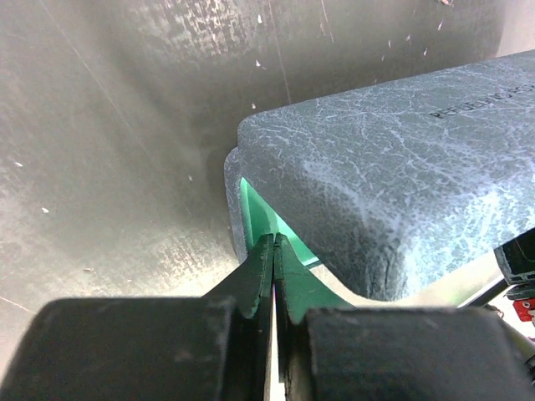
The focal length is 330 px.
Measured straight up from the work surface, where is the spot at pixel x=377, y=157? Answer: Its height is 5.6 centimetres.
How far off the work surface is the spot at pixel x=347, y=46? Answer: It's 0.0 centimetres up.
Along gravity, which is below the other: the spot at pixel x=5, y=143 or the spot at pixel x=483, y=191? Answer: It's the spot at pixel x=5, y=143.
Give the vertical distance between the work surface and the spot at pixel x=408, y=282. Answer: It's 8.1 centimetres up.
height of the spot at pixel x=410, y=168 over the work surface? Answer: Its height is 6.4 centimetres.
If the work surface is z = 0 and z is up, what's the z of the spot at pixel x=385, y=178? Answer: Its height is 6.4 centimetres.
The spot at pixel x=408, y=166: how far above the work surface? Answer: Its height is 6.3 centimetres.
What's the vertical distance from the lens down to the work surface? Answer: The camera is at 10.7 centimetres.
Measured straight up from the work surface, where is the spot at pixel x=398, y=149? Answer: It's 5.6 centimetres up.
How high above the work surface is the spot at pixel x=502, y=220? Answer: It's 8.2 centimetres up.
